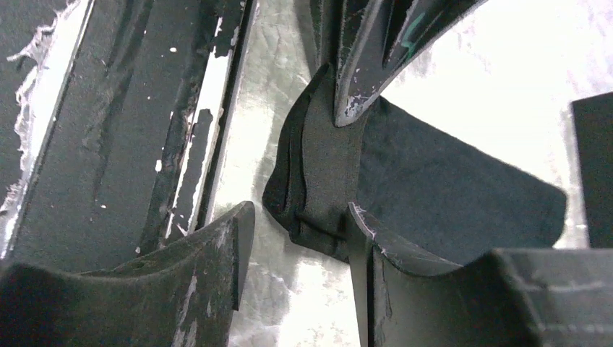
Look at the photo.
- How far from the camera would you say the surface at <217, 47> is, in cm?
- 15.4 centimeters
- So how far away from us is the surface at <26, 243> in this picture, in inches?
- 4.5 inches
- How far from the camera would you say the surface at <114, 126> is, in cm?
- 13.1 centimeters
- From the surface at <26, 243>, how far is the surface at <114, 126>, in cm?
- 5.3 centimeters
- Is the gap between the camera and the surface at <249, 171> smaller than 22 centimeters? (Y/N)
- Y
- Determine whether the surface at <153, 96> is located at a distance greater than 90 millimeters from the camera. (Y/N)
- Y
